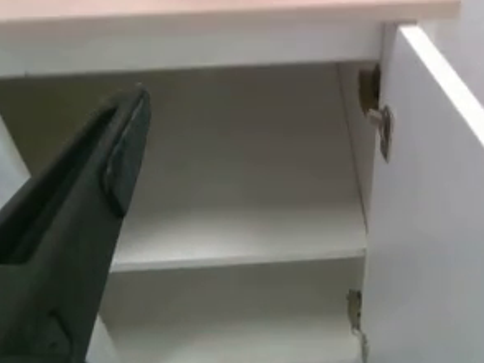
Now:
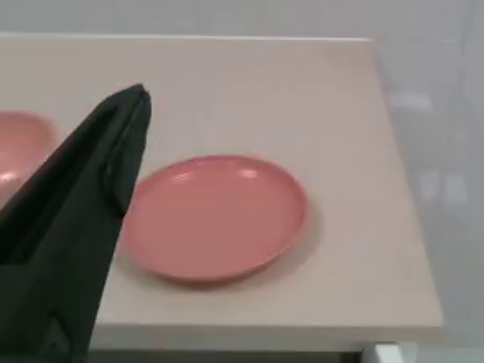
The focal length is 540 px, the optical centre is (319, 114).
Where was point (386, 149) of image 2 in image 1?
out of view
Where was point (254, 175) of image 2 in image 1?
out of view
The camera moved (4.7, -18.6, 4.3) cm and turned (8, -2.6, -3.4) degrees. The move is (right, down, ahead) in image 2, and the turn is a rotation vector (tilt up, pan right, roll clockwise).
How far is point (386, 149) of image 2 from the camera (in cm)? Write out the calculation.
Same point in image 1: out of view, so can't triangulate
Estimated depth ≈ 59.2 cm
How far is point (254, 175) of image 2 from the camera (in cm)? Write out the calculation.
Same point in image 1: out of view, so can't triangulate
Estimated depth ≈ 52.7 cm
